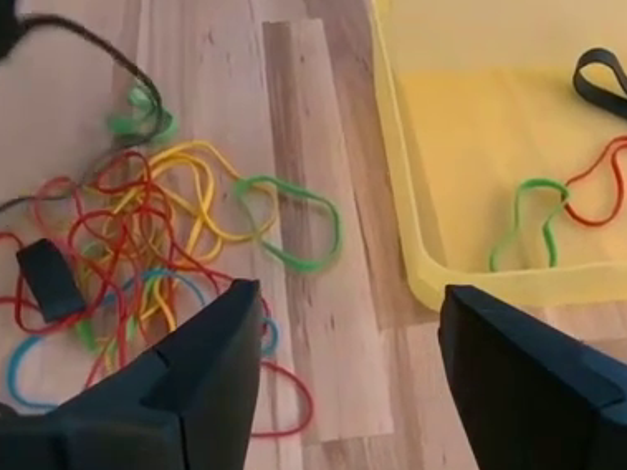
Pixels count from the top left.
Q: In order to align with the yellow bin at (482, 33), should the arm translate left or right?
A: right
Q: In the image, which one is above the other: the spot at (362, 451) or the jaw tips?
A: the jaw tips
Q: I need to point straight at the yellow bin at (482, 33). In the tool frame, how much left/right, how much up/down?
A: 9.9 centimeters right, 4.0 centimeters up
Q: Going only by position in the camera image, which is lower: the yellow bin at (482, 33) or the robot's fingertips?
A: the robot's fingertips
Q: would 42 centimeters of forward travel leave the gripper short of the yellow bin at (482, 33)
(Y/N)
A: N
